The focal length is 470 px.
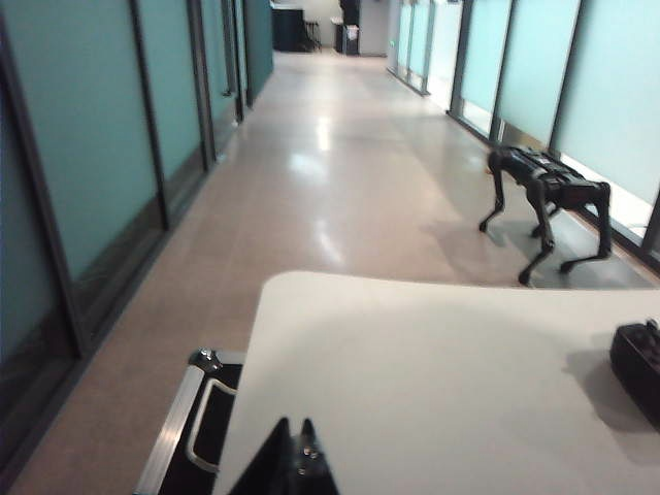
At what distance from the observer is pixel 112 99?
5.341 ft

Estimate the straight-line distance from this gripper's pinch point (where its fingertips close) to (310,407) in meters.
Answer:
0.333

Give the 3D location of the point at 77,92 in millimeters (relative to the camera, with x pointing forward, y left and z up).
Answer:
(1389, 770, 462)

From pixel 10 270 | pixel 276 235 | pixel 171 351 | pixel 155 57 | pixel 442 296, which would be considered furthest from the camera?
pixel 276 235

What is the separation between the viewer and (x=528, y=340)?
0.505 m

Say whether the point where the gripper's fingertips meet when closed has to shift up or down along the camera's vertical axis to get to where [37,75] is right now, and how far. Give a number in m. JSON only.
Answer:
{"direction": "up", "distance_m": 0.474}

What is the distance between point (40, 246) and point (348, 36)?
6516 mm

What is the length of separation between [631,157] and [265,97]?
4.174m

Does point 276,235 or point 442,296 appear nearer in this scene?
point 442,296

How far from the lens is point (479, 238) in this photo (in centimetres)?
239.4

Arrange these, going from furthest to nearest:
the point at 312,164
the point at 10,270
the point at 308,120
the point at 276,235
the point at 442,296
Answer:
the point at 308,120 → the point at 312,164 → the point at 276,235 → the point at 10,270 → the point at 442,296

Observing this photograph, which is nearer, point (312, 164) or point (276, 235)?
point (276, 235)

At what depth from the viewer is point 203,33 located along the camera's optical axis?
2862 mm

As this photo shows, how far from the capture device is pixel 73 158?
4.533ft

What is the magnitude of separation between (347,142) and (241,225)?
1.822 meters

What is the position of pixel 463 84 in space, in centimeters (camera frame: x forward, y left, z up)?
(461.9, -122.6, 162.0)

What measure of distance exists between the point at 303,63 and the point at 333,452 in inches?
280.80

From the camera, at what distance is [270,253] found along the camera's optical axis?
220.2 cm

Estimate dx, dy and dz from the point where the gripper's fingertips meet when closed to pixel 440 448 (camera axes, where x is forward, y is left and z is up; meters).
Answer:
(0.284, -0.091, -0.123)

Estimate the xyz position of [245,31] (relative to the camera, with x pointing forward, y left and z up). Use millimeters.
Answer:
(4465, 881, 2064)

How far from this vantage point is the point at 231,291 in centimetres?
189.4

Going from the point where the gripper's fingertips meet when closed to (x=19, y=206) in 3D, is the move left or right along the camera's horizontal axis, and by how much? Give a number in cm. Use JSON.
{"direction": "left", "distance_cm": 74.3}

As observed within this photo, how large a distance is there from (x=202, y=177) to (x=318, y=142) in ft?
4.243

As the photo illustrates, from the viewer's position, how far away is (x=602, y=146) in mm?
2551

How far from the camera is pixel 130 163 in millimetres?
1798

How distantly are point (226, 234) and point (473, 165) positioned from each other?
204.5 cm

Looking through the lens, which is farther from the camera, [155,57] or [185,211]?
[185,211]
